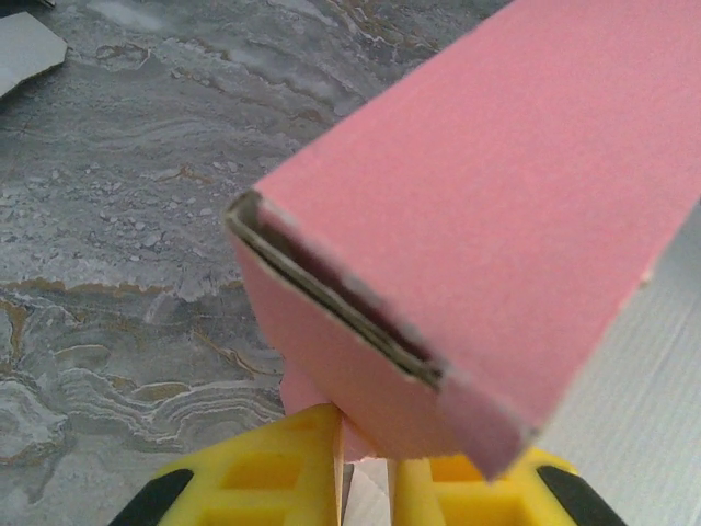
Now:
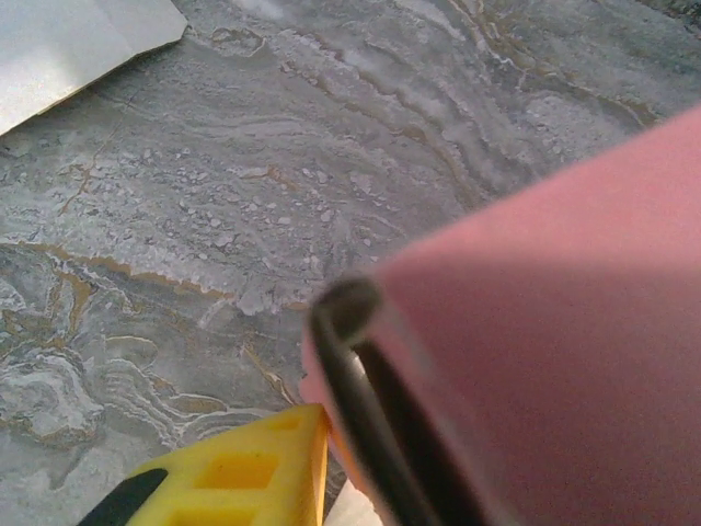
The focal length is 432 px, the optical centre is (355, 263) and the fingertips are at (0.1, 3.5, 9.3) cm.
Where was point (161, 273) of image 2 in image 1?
[97, 282]
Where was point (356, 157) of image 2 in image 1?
[261, 143]
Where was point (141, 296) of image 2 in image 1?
[82, 307]
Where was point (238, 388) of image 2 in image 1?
[196, 368]
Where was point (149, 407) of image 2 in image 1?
[113, 405]
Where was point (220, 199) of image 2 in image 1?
[140, 204]
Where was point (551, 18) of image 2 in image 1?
out of view
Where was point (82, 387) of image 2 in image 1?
[40, 403]
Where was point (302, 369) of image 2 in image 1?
[255, 339]
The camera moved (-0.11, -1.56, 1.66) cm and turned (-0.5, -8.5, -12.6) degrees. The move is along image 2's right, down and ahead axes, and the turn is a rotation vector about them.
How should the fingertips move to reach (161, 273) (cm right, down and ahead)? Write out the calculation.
Match in image 1: (97, 282)
Lens distortion: small
With the camera's turn undone = (97, 282) rotated by (0.5, 8.5, 12.6) degrees = (179, 231)
Disparity in y = 231 − 273 = -42 px
Pixels from centre = 231 − 263 = -32 px
Depth = (focal length × move down − pixels from centre × move ahead) ÷ disparity = (432 × (-1.56) − (-32) × 1.66) ÷ (-42) = (-673.92 − (-53.12)) ÷ (-42) = -620.8 ÷ (-42) = 14.8 cm
Right of the camera = (x − centre x) × depth ÷ focal length = (161 − 355) × 14.8 ÷ 432 = -6.6 cm
Down from the camera = (y − centre y) × depth ÷ focal length = (273 − 263) × 14.8 ÷ 432 = 0.3 cm
Offset = (right, down, depth) − fingertips = (-6.6, 0.3, 14.8) − (0.1, 3.5, 9.3) = (-6.7, -3.2, 5.5) cm
Between the fingers? no
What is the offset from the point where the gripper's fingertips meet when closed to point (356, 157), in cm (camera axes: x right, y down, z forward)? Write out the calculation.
Match in image 1: (261, 143)
Lens distortion: small
With the camera's turn undone = (261, 143) rotated by (0.5, 8.5, 12.6) degrees = (354, 131)
Disparity in y = 131 − 157 = -26 px
Pixels from centre = 131 − 263 = -132 px
Depth = (focal length × move down − pixels from centre × move ahead) ÷ disparity = (432 × (-1.56) − (-132) × 1.66) ÷ (-26) = (-673.92 − (-219.12)) ÷ (-26) = -454.8 ÷ (-26) = 17.5 cm
Right of the camera = (x − centre x) × depth ÷ focal length = (356 − 355) × 17.5 ÷ 432 = 0.0 cm
Down from the camera = (y − centre y) × depth ÷ focal length = (157 − 263) × 17.5 ÷ 432 = -4.3 cm
Offset = (right, down, depth) − fingertips = (0.0, -4.3, 17.5) − (0.1, 3.5, 9.3) = (-0.1, -7.8, 8.2) cm
Between the fingers? no
